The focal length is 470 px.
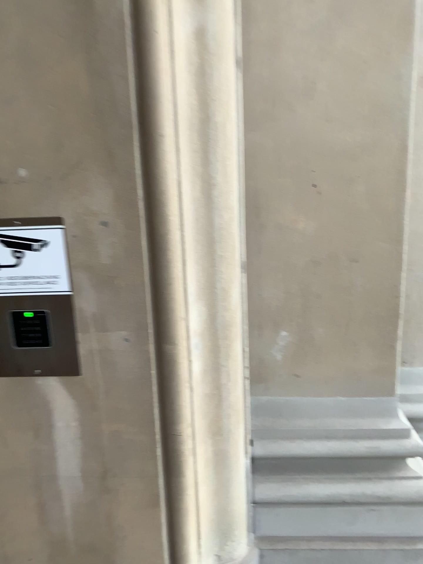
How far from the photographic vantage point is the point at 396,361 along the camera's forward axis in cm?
151

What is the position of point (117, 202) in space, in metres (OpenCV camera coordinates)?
(-0.19, -0.15, 0.94)

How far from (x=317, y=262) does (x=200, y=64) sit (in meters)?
0.61

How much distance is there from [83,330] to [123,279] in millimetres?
147

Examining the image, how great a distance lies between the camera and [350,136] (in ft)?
4.04

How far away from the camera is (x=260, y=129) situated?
1242mm

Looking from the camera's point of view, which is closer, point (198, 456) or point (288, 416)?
point (198, 456)

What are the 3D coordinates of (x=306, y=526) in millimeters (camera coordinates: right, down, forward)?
(281, 736, 1378)

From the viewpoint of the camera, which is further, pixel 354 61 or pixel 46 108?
pixel 354 61

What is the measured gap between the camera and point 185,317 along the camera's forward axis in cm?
106

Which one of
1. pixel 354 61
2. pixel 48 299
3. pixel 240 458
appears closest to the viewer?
pixel 48 299

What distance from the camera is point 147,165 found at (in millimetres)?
931

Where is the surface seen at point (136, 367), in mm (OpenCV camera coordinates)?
(-162, 201, 1026)

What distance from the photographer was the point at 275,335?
4.50 ft

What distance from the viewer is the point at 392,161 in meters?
1.23

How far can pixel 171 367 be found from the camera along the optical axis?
1.03 meters

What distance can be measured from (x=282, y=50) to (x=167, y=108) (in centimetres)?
45

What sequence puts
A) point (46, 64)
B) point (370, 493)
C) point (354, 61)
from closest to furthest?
point (46, 64) → point (354, 61) → point (370, 493)

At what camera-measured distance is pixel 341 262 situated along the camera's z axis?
4.29ft

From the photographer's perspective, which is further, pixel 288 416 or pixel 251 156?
pixel 288 416

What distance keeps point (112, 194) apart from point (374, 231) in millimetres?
728

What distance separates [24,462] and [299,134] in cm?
106

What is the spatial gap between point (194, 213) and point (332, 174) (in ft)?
1.41
